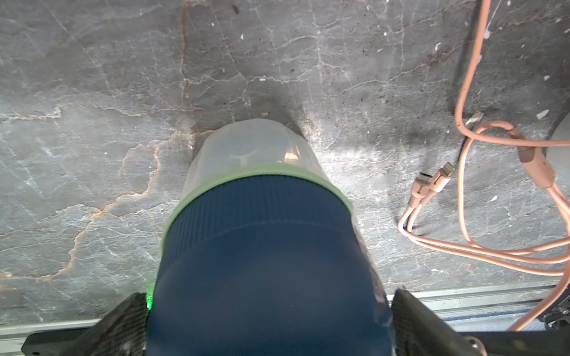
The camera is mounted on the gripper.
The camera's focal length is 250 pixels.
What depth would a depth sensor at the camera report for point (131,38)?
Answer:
roughly 11.2 centimetres
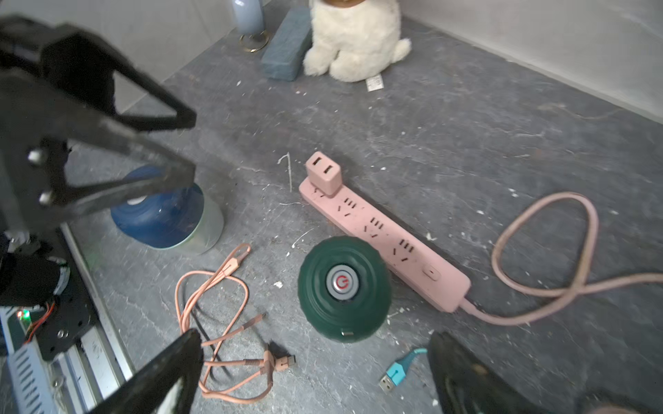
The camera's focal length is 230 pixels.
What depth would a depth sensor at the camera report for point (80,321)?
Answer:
roughly 31.0 centimetres
